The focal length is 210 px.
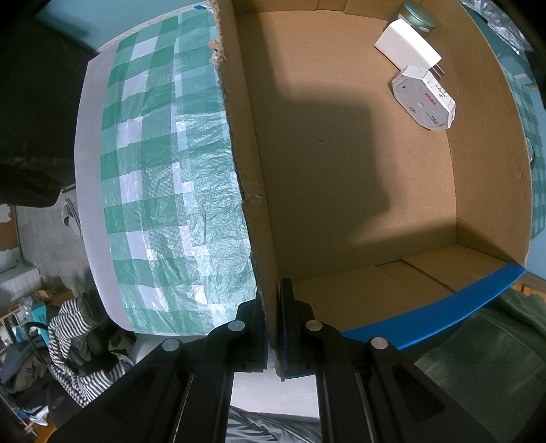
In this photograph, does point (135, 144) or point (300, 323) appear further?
point (135, 144)

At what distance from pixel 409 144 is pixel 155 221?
266 millimetres

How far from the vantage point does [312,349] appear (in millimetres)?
70

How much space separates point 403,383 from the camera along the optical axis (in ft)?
0.15

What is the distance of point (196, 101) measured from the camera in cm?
16.9

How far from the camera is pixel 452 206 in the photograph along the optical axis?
7.16 inches

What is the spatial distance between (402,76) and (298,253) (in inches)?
7.69

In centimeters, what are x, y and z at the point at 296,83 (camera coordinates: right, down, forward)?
(2.2, -12.8, 16.6)

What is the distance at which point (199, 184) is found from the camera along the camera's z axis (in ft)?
0.59

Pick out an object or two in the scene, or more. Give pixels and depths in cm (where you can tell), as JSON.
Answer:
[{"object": "white octagonal packet", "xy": [425, 98], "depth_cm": 12.9}, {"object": "green-lidded tin", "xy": [415, 15]}, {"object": "open cardboard box", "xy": [245, 134]}, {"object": "white charger", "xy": [407, 44]}]

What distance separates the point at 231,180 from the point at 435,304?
184mm

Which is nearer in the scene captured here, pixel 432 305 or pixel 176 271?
pixel 432 305

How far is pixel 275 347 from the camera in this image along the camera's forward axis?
0.08m

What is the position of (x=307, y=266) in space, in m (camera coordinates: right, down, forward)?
(0.032, 0.040, 0.188)

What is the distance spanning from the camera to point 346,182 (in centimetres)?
17.9

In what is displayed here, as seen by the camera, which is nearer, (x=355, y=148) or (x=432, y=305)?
(x=432, y=305)

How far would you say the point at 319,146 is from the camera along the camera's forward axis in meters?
0.17

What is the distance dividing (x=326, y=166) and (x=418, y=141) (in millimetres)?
113
